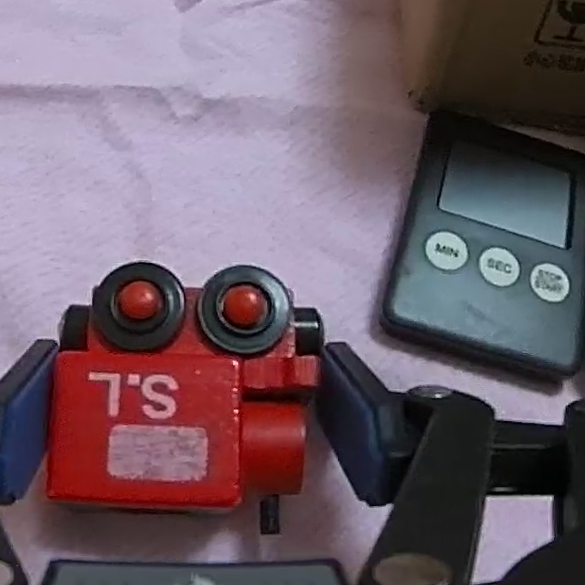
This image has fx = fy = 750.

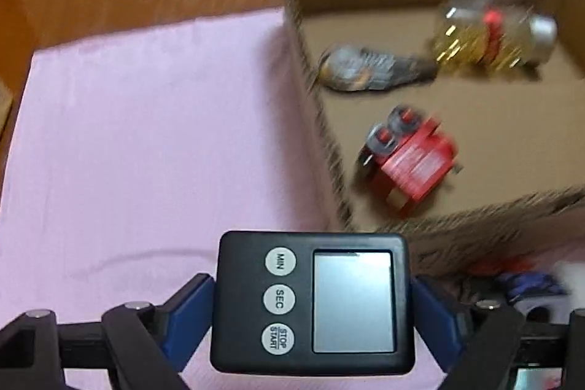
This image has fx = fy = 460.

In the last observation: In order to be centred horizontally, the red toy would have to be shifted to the left.
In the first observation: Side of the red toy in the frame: left.
